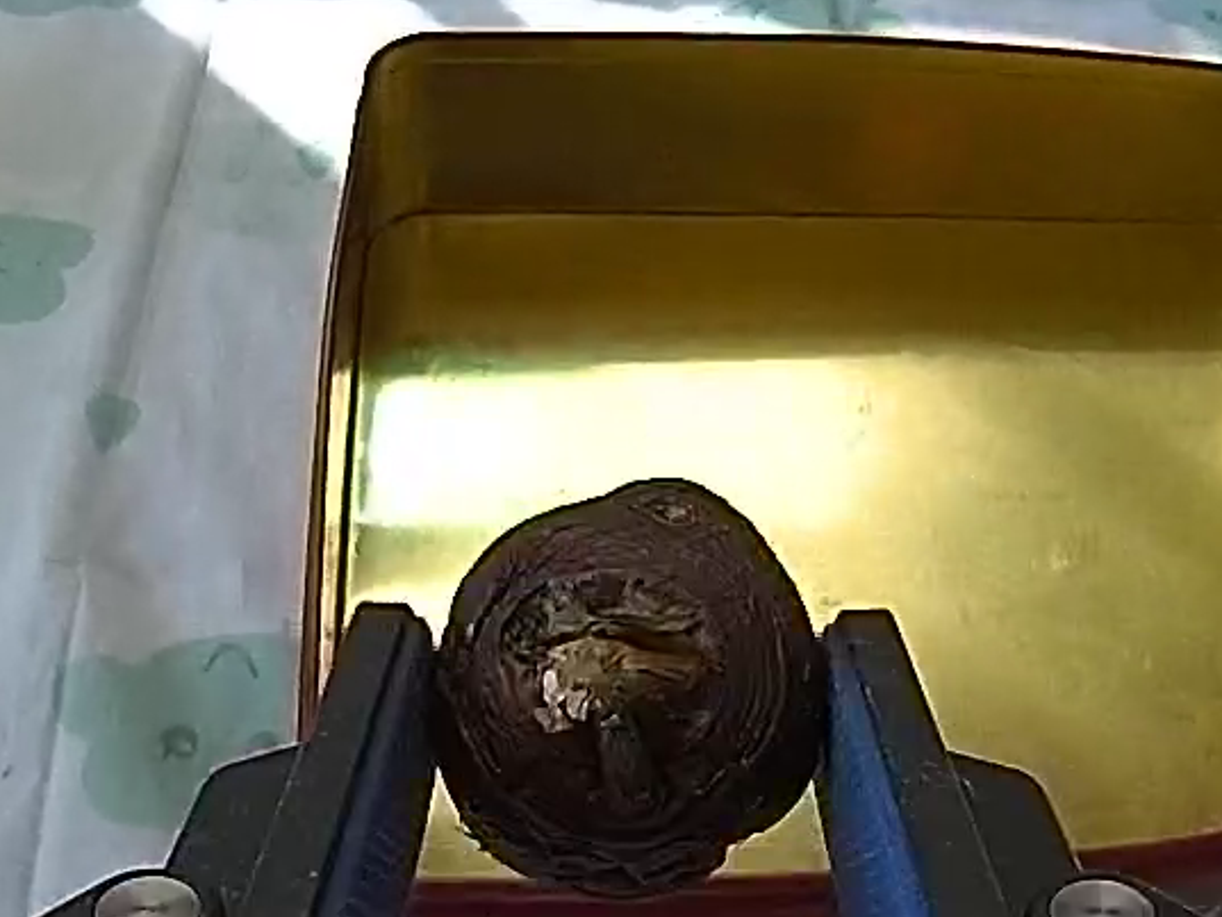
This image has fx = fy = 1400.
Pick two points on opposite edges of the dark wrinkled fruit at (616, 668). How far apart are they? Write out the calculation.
True span ≈ 3.4 cm
Opposite edges: (563, 509), (688, 885)
Span in the image = √((688 − 563)² + (885 − 509)²) = 396 px
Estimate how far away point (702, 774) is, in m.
0.107
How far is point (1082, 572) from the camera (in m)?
0.253
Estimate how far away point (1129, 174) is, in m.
0.312
